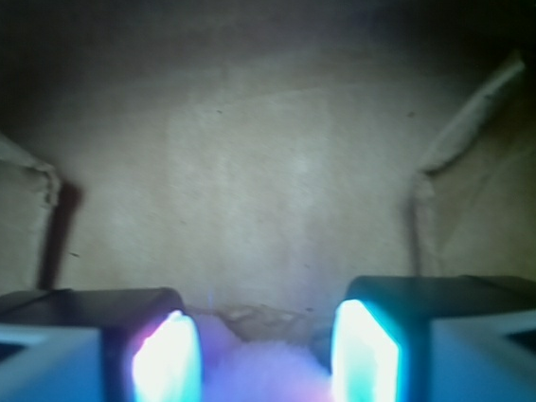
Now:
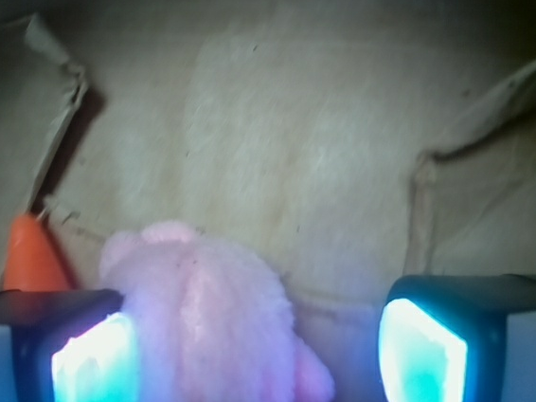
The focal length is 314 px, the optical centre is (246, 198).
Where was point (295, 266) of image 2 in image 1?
[315, 302]
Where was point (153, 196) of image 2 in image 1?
[160, 273]
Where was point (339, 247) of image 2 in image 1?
[349, 273]
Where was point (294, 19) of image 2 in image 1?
[248, 79]
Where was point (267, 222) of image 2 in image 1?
[277, 268]
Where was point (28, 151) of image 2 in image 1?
[13, 259]
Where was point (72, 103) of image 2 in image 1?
[48, 202]
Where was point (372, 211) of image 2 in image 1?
[367, 233]
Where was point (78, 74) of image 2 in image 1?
[46, 172]
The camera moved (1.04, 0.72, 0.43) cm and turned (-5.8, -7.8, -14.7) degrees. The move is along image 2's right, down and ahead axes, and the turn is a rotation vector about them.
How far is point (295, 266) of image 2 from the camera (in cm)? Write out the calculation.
Match in image 1: (315, 302)
Lens distortion: small
With the camera's turn undone = (315, 302) rotated by (5.8, 7.8, 14.7) degrees = (333, 290)
Shift in x = 333 - 295 = 38 px
Pixels from centre = 333 - 246 = 87 px
Depth = (focal length * move right - pixels from centre * move ahead) / shift = (314 * 1.04 - 87 * 0.43) / 38 = (326.56 - 37.41) / 38 = 289.15 / 38 = 7.6 cm
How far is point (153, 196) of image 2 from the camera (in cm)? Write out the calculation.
Match in image 1: (160, 273)
Lens distortion: small
With the camera's turn undone = (160, 273) rotated by (5.8, 7.8, 14.7) degrees = (194, 221)
Shift in x = 194 - 153 = 41 px
Pixels from centre = 194 - 246 = -52 px
Depth = (focal length * move right - pixels from centre * move ahead) / shift = (314 * 1.04 - (-52) * 0.43) / 41 = (326.56 - (-22.36)) / 41 = 348.92 / 41 = 8.5 cm
